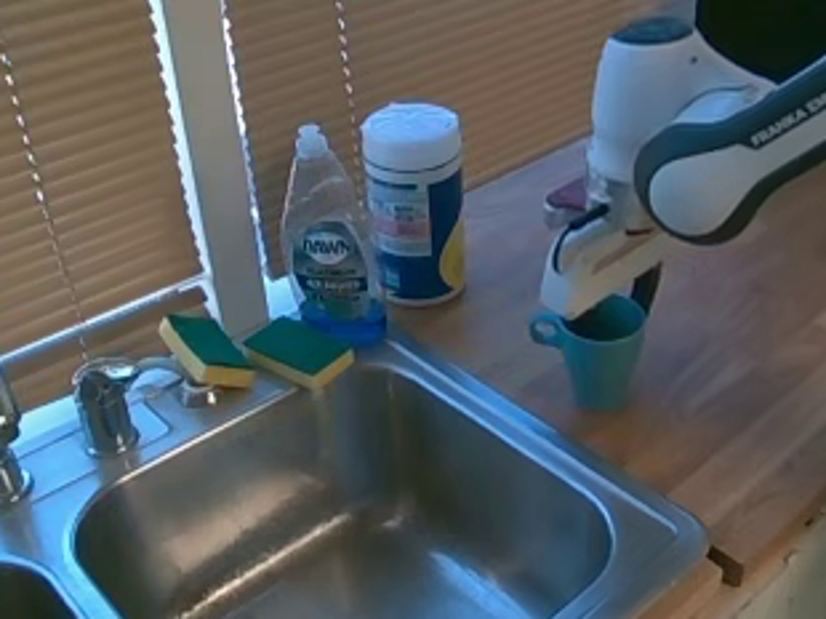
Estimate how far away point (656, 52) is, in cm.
87.3
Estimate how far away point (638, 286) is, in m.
1.083
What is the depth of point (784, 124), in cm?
76.5
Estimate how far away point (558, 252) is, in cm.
93.6
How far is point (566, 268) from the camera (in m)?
0.946
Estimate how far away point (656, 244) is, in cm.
103.2
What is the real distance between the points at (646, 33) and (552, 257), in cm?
21.1
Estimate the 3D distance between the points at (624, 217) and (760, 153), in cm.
19.6
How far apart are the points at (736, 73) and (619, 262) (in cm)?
20.9
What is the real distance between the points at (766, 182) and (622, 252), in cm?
22.8
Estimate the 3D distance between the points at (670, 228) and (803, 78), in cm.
15.4
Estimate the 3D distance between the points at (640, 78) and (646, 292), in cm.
27.0
